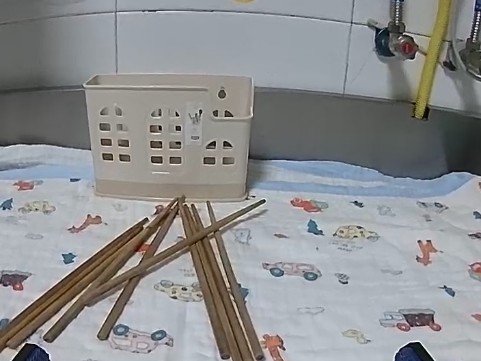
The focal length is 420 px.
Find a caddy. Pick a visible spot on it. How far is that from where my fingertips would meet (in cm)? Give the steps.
Where the fingertips would meet: pixel (221, 345), depth ≈ 12.9 cm
Caddy: pixel (170, 137), depth ≈ 46.6 cm
Ahead = object depth − fingertip depth = 46.6 − 12.9 = 33.7 cm
Right of the fingertips ≈ -5.5 cm
Down from the fingertips ≈ -14.0 cm
Total distance = √(ahead² + right² + down²) = √(33.7² + (-5.5)² + (-14.0)²) = 36.9 cm
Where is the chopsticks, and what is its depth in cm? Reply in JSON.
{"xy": [149, 266], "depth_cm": 39.0}
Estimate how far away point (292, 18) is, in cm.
52.5
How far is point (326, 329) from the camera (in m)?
0.333
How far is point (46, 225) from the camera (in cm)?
45.5
